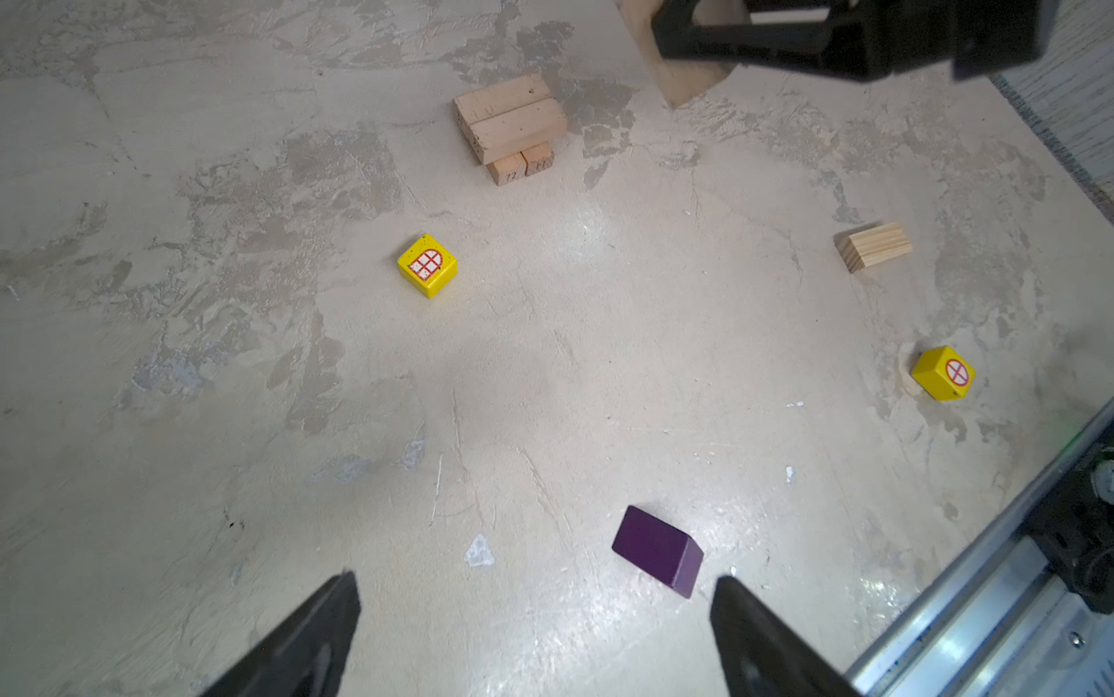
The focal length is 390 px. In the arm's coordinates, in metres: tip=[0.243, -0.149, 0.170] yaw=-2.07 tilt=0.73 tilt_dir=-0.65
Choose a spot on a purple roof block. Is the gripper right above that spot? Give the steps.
Purple roof block: pixel (659, 550)
Spot straight below the gripper: (496, 488)
Error right in the picture: about 0.099 m
Error up in the picture: about -0.033 m
Picture right, in the arm's axes = (cos(yaw), sin(yaw)) = (cos(-2.07), sin(-2.07)) = (-0.479, -0.878)
Picture up, in the arm's axes = (-sin(yaw), cos(yaw)) = (0.878, -0.479)
Move = error right * picture right + error up * picture up = 0.099 * (-0.479, -0.878) + (-0.033) * (0.878, -0.479) = (-0.076, -0.071) m
New position = tip + move = (0.243, -0.149) + (-0.076, -0.071) = (0.167, -0.220) m
Distance to move = sqrt((-0.076)^2 + (-0.071)^2) = 0.104 m
Lined up (within 0.02 m)? 0.104 >= 0.02, so no
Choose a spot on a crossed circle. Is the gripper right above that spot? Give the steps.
Crossed circle: pixel (958, 372)
Spot straight below the gripper: (496, 488)
Error right in the picture: about 0.365 m
Error up in the picture: about 0.077 m
Picture right, in the arm's axes = (cos(yaw), sin(yaw)) = (cos(-2.07), sin(-2.07)) = (-0.479, -0.878)
Picture up, in the arm's axes = (-sin(yaw), cos(yaw)) = (0.878, -0.479)
Move = error right * picture right + error up * picture up = 0.365 * (-0.479, -0.878) + 0.077 * (0.878, -0.479) = (-0.107, -0.357) m
New position = tip + move = (0.243, -0.149) + (-0.107, -0.357) = (0.136, -0.506) m
Distance to move = sqrt((-0.107)^2 + (-0.357)^2) = 0.373 m
Lined up (within 0.02 m)? 0.373 >= 0.02, so no
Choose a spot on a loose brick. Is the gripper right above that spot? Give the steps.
Loose brick: pixel (874, 245)
Spot straight below the gripper: (496, 488)
Error right in the picture: about 0.326 m
Error up in the picture: about 0.183 m
Picture right, in the arm's axes = (cos(yaw), sin(yaw)) = (cos(-2.07), sin(-2.07)) = (-0.479, -0.878)
Picture up, in the arm's axes = (-sin(yaw), cos(yaw)) = (0.878, -0.479)
Move = error right * picture right + error up * picture up = 0.326 * (-0.479, -0.878) + 0.183 * (0.878, -0.479) = (0.005, -0.374) m
New position = tip + move = (0.243, -0.149) + (0.005, -0.374) = (0.248, -0.523) m
Distance to move = sqrt(0.005^2 + (-0.374)^2) = 0.374 m
Lined up (within 0.02 m)? 0.374 >= 0.02, so no
